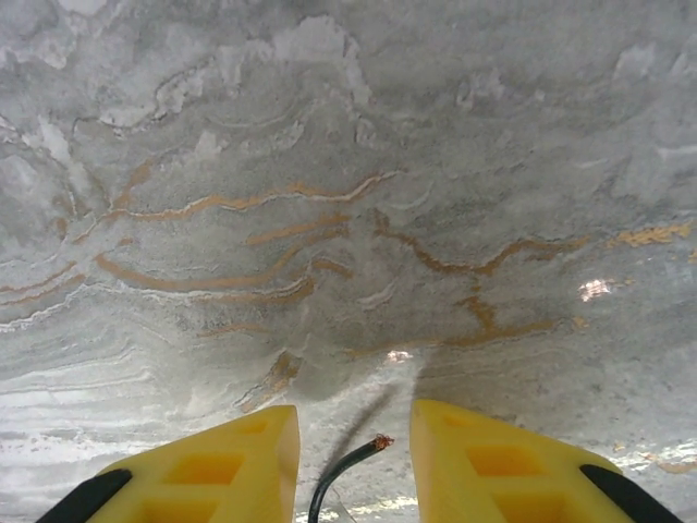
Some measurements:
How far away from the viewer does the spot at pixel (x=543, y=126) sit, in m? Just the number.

0.069

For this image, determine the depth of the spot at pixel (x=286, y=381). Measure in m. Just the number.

0.100

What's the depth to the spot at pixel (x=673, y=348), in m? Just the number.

0.077

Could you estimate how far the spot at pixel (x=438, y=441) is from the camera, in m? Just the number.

0.072

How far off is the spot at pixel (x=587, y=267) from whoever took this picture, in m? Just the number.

0.076

